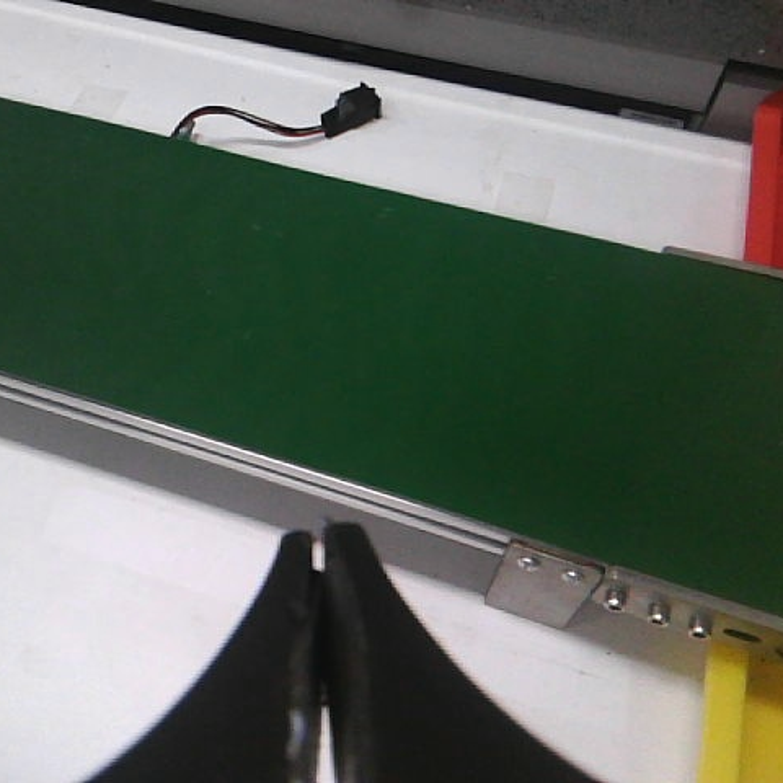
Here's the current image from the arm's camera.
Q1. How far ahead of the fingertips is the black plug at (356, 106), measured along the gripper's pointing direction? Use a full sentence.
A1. For the fingertips to be even with the black plug at (356, 106), the arm must advance 42.9 cm.

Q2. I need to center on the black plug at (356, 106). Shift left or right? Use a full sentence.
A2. The black plug at (356, 106) is positioned to the gripper's right.

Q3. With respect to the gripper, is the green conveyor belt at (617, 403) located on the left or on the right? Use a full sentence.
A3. To bring the tool in line with the green conveyor belt at (617, 403), nudge it right.

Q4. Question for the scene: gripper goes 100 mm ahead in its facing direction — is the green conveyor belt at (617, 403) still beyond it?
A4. Yes

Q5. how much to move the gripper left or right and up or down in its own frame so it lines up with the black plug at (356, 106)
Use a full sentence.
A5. The alignment correction needed for the black plug at (356, 106) in the end effector's frame is 1.9 cm right and 5.0 cm up.

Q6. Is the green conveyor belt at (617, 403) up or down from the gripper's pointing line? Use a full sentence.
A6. For pointing at the green conveyor belt at (617, 403), the required vertical shift in the tool frame is down.

